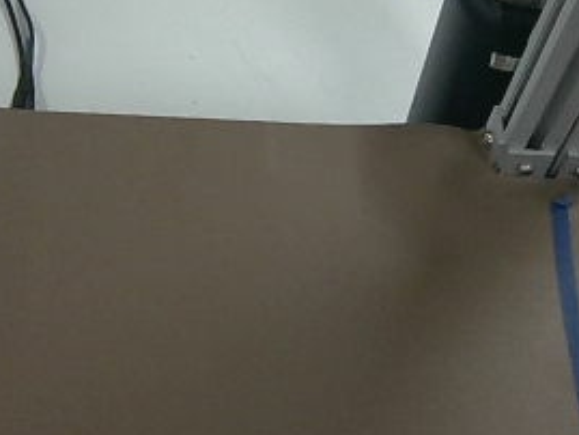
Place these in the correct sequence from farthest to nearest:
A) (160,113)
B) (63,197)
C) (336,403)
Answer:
1. (160,113)
2. (63,197)
3. (336,403)

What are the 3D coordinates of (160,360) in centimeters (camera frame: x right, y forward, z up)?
(-6.2, 49.1, -6.8)

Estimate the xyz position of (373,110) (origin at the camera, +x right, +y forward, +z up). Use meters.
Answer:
(0.060, 0.710, 0.076)

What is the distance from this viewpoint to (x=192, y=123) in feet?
1.83

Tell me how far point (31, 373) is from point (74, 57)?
29.9cm

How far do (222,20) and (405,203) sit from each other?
0.27 m

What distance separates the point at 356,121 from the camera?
2.311 ft

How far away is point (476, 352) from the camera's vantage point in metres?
0.51

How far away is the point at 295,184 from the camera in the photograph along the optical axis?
0.55 m

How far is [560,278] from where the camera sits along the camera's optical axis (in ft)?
1.74

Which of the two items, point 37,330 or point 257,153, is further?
point 257,153

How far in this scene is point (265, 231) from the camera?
52.9 centimetres

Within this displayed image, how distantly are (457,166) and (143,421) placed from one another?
218 mm

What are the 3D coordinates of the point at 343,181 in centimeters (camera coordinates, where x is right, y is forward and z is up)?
(3.0, 54.8, 2.0)

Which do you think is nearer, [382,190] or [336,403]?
[336,403]

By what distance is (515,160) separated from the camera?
1.779 feet

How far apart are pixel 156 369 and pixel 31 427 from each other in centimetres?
6.1

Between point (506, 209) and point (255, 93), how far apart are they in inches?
9.19

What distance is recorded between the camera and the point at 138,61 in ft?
2.35

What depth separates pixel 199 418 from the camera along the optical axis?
47.9cm

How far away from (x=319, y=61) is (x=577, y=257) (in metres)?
0.27

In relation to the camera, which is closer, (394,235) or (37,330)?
(37,330)

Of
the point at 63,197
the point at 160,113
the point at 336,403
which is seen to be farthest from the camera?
the point at 160,113
